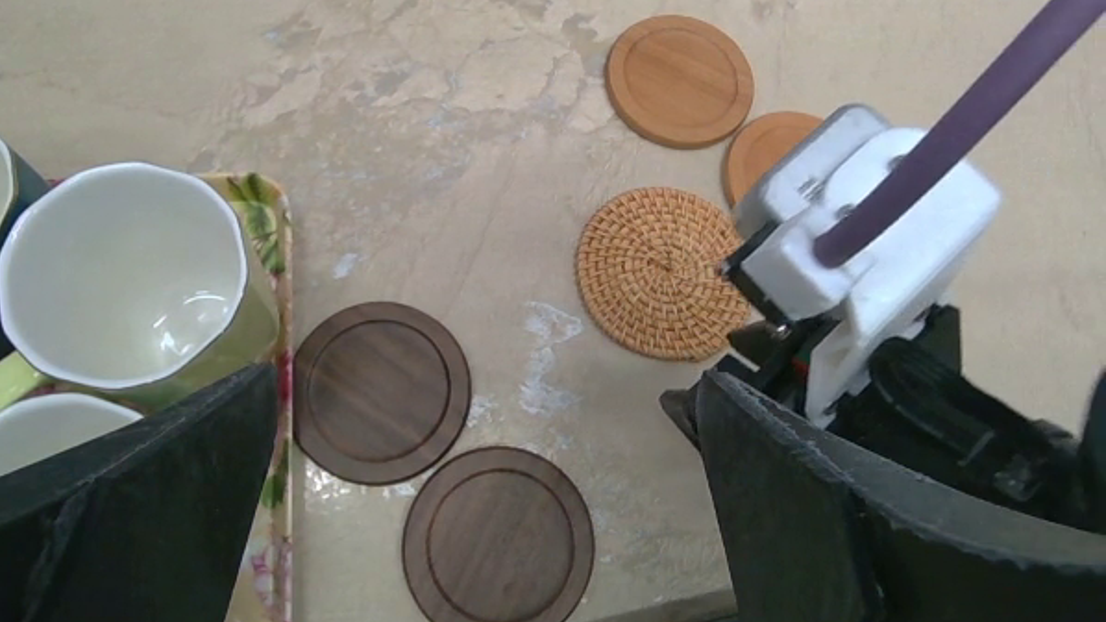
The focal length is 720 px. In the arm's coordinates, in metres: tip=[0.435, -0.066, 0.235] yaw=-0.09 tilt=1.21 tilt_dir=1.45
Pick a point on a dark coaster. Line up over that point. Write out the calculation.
Dark coaster: pixel (500, 547)
Going straight down, the gripper lands at: (470, 478)
Offset right in the picture ≈ 0.015 m
Offset up in the picture ≈ -0.031 m
Picture right, in the arm's axes = (cos(yaw), sin(yaw)) = (cos(-0.09), sin(-0.09)) = (0.996, -0.090)
Picture up, in the arm's axes = (-sin(yaw), cos(yaw)) = (0.090, 0.996)
Move = offset right * picture right + offset up * picture up = 0.015 * (0.996, -0.090) + (-0.031) * (0.090, 0.996) = (0.012, -0.032) m
Goal = tip + move = (0.435, -0.066) + (0.012, -0.032) = (0.447, -0.098) m
Length of the move = sqrt(0.012^2 + (-0.032)^2) = 0.034 m
Lined up before the move (within 0.02 m)? 0.034 >= 0.02, so no
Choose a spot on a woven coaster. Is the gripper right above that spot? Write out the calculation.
Woven coaster: pixel (651, 252)
Going straight down, the gripper lands at: (470, 478)
Offset right in the picture ≈ 0.096 m
Offset up in the picture ≈ 0.118 m
Picture right, in the arm's axes = (cos(yaw), sin(yaw)) = (cos(-0.09), sin(-0.09)) = (0.996, -0.090)
Picture up, in the arm's axes = (-sin(yaw), cos(yaw)) = (0.090, 0.996)
Move = offset right * picture right + offset up * picture up = 0.096 * (0.996, -0.090) + 0.118 * (0.090, 0.996) = (0.106, 0.109) m
Goal = tip + move = (0.435, -0.066) + (0.106, 0.109) = (0.541, 0.043) m
Length of the move = sqrt(0.106^2 + 0.109^2) = 0.152 m
Lined up (within 0.02 m)? 0.152 >= 0.02, so no
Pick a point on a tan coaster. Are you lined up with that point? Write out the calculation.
Tan coaster: pixel (681, 76)
Going straight down, the gripper lands at: (470, 478)
Offset right in the picture ≈ 0.121 m
Offset up in the picture ≈ 0.231 m
Picture right, in the arm's axes = (cos(yaw), sin(yaw)) = (cos(-0.09), sin(-0.09)) = (0.996, -0.090)
Picture up, in the arm's axes = (-sin(yaw), cos(yaw)) = (0.090, 0.996)
Move = offset right * picture right + offset up * picture up = 0.121 * (0.996, -0.090) + 0.231 * (0.090, 0.996) = (0.141, 0.219) m
Goal = tip + move = (0.435, -0.066) + (0.141, 0.219) = (0.576, 0.153) m
Length of the move = sqrt(0.141^2 + 0.219^2) = 0.260 m
Lined up (within 0.02 m)? 0.260 >= 0.02, so no
